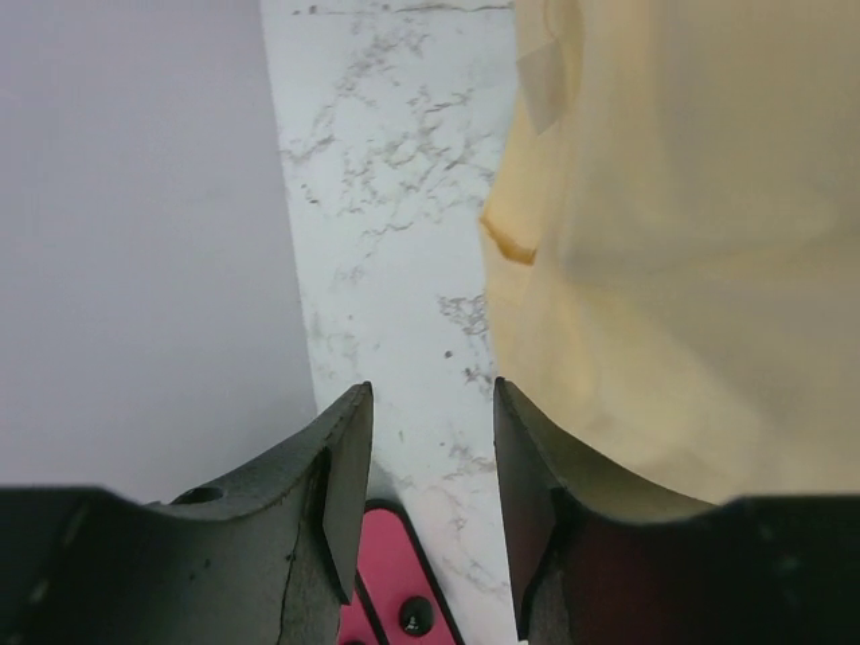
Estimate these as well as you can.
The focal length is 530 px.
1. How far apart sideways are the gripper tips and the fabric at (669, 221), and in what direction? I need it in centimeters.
For the fabric: 8.3 cm right.
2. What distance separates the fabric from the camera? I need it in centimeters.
It's roughly 18.3 cm from the lens.
